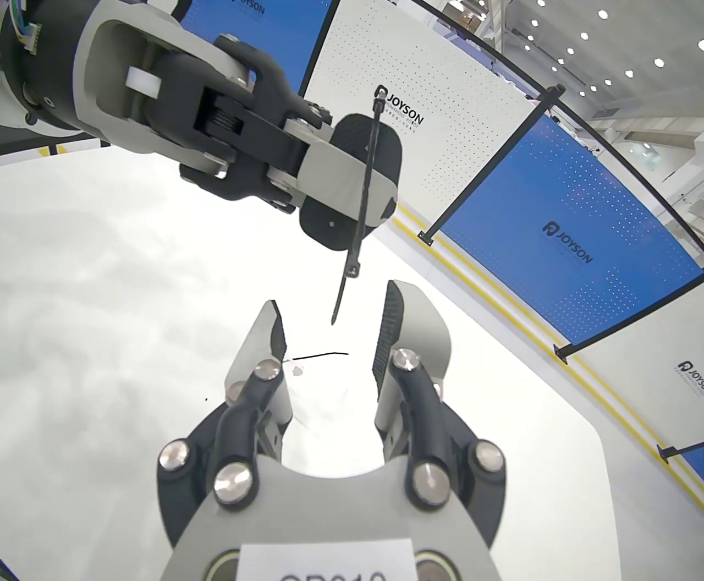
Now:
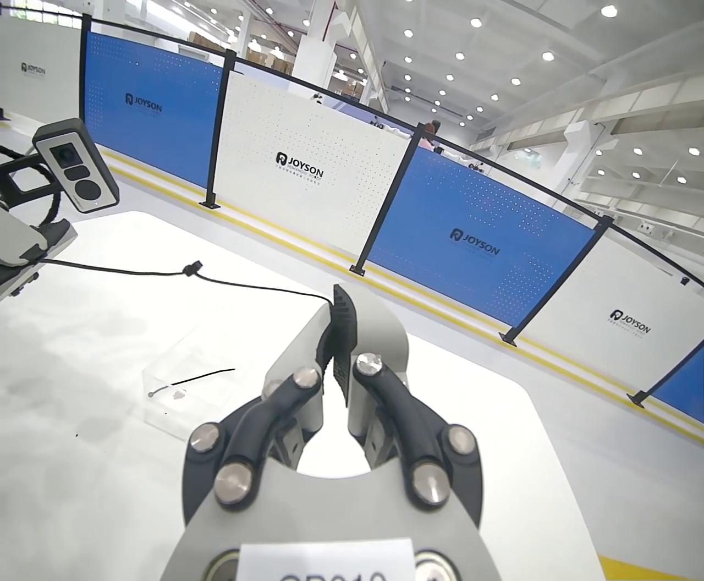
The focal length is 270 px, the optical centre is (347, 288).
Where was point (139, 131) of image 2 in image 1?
[237, 33]
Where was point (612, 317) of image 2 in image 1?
[680, 367]
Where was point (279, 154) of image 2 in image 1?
[380, 87]
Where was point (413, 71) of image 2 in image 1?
[543, 17]
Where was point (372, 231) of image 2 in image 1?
[457, 200]
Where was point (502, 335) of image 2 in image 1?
[556, 349]
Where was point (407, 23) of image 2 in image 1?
out of view
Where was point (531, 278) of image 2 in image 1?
[614, 299]
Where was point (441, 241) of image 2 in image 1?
[530, 232]
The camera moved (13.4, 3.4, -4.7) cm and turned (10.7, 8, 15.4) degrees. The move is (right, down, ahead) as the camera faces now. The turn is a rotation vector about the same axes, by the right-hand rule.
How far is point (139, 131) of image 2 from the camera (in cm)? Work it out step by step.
Match in image 1: (237, 33)
Lens distortion: too large to triangulate
Depth by eye ≈ 182.7 cm
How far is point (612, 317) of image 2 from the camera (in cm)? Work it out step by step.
Match in image 1: (680, 367)
Lens distortion: too large to triangulate
Depth by eye ≈ 202.9 cm
